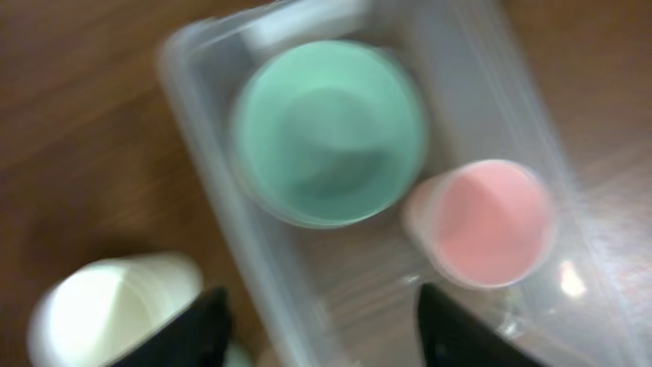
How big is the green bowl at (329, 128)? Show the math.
Physical span ≈ 12.6 cm
Opposite edges: (240, 165), (418, 101)
Apparent span = sqrt((418 - 240)^2 + (165 - 101)^2) = 189 px
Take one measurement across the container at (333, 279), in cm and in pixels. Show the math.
Physical span ≈ 29.8 cm
Opposite edges: (239, 267), (556, 138)
Apparent span = sqrt((556 - 239)^2 + (267 - 138)^2) = 342 px
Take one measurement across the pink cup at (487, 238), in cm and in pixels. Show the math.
Physical span ≈ 7.6 cm
Opposite edges: (461, 167), (504, 286)
Apparent span = sqrt((504 - 461)^2 + (286 - 167)^2) = 127 px
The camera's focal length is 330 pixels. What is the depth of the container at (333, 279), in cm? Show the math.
Distance = focal length * physical span / apparent span = 330 * 29.8 / 342 = 28.8 cm
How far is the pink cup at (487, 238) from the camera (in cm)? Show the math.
Distance = focal length * physical span / apparent span = 330 * 7.6 / 127 = 19.7 cm
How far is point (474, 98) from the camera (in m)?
0.286
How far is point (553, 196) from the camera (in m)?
0.285
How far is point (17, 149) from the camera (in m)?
0.293
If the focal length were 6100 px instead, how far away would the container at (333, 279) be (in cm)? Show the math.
Distance = focal length * physical span / apparent span = 6100 * 29.8 / 342 = 531.5 cm
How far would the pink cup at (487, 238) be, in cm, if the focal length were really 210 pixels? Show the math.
Distance = focal length * physical span / apparent span = 210 * 7.6 / 127 = 12.6 cm
